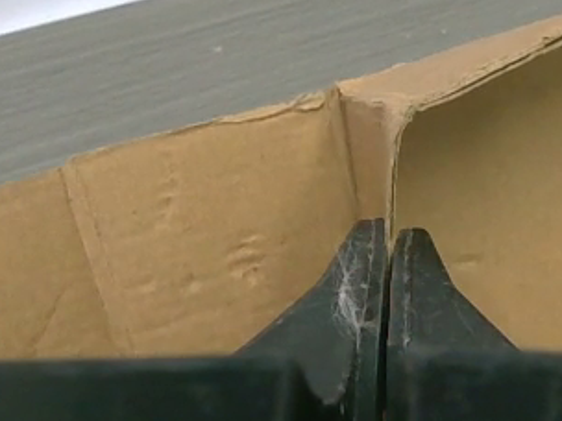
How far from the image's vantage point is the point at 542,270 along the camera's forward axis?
0.596 feet

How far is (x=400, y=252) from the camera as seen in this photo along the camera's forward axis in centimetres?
12.7

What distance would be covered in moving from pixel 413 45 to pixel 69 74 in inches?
7.69

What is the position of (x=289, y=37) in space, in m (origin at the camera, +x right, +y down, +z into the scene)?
(0.005, -0.101, 0.419)

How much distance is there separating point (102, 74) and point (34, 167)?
0.237ft

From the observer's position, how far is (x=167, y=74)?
413 millimetres

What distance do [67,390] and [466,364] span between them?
1.9 cm

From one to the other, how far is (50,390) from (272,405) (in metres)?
0.010

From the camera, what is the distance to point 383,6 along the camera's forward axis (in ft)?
1.401

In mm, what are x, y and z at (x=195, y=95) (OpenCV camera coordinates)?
(-45, -63, 398)

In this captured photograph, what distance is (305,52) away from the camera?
40.8 cm

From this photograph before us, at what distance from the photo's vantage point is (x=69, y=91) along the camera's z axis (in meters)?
0.416

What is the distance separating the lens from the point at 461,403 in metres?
0.034

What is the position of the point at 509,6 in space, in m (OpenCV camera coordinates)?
(0.135, -0.121, 0.409)

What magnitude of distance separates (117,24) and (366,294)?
1.267 ft

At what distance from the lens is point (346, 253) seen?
12.7 cm

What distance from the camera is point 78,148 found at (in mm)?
383
